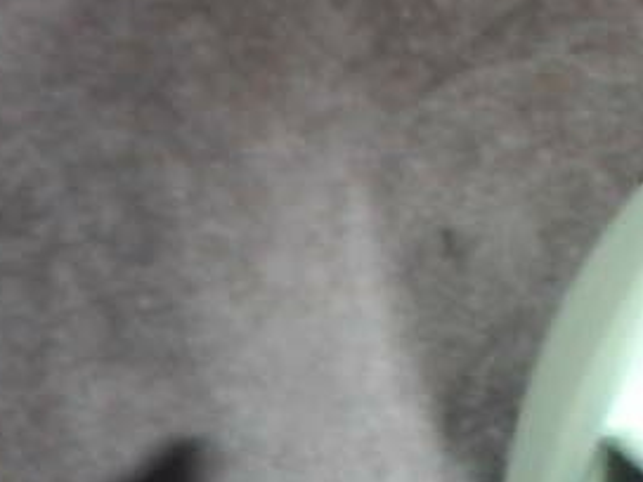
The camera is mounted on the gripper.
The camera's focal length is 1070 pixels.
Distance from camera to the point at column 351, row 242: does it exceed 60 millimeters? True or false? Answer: true
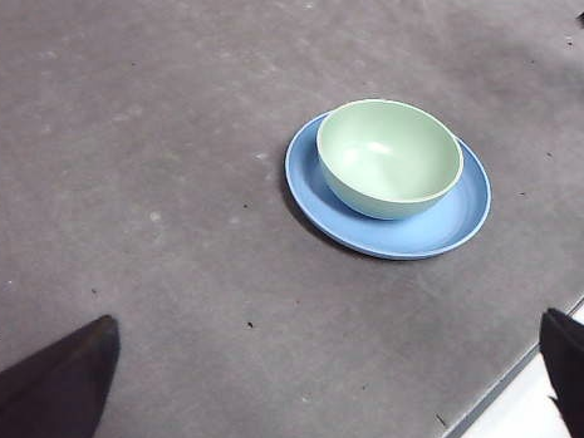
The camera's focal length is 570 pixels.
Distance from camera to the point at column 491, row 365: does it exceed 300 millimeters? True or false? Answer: true
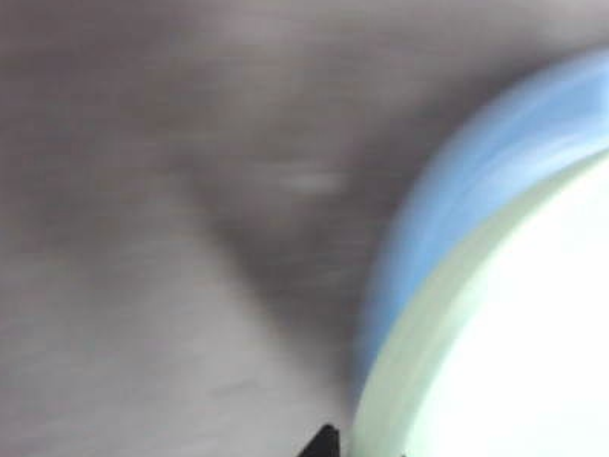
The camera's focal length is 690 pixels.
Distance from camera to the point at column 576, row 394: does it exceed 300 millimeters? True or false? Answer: false
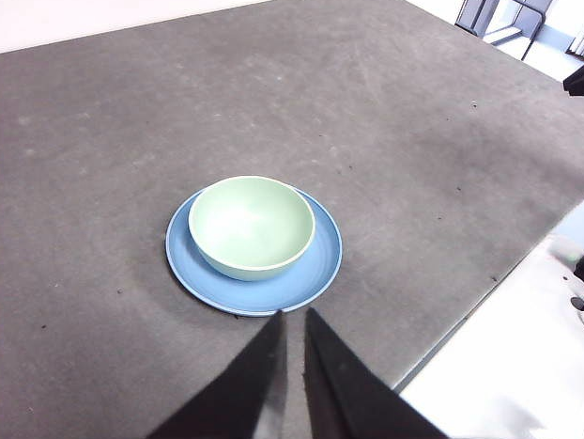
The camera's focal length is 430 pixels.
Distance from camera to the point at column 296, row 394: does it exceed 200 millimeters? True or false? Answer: true
